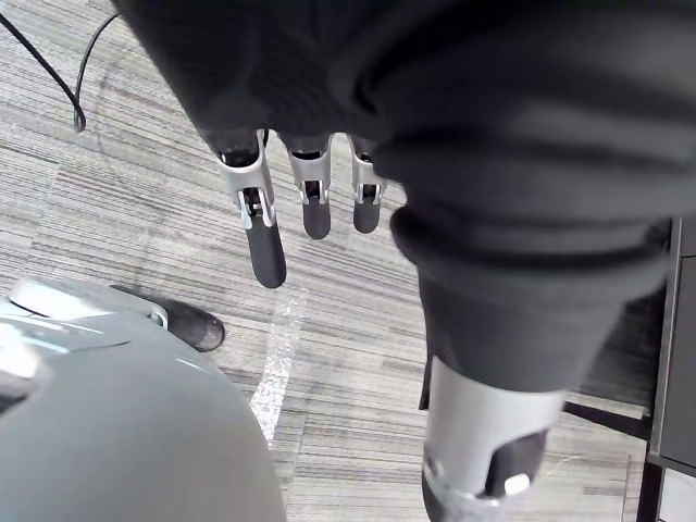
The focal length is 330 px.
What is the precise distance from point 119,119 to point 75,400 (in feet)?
1.647

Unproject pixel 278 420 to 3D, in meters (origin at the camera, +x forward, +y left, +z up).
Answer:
(0.592, 0.139, -0.265)

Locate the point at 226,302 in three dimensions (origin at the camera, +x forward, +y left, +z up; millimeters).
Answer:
(561, 221, -52)

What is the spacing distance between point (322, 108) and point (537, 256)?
5.7 centimetres

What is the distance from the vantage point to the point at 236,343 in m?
0.567

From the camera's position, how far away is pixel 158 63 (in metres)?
0.078

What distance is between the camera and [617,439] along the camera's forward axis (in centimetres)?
87.9

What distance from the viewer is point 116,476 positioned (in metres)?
0.142

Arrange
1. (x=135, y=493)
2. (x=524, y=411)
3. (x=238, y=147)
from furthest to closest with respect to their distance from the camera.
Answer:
1. (x=135, y=493)
2. (x=238, y=147)
3. (x=524, y=411)

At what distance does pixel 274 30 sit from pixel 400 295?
63.7 cm

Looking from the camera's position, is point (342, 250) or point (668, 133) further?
point (342, 250)

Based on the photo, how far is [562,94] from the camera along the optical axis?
0.043 meters

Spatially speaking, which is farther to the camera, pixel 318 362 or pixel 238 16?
pixel 318 362

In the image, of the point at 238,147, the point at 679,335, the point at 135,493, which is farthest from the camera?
the point at 679,335

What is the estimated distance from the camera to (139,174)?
52.0 centimetres

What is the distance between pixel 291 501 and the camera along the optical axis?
1.957ft

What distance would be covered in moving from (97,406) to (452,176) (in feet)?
0.726

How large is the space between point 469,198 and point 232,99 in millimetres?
63

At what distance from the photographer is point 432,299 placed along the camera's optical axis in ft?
0.224

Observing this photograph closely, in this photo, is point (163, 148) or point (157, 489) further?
point (163, 148)

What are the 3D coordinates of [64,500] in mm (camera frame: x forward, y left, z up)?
(117, 105, -82)

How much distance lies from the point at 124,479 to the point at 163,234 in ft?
1.524

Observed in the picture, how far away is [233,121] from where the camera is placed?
90 mm
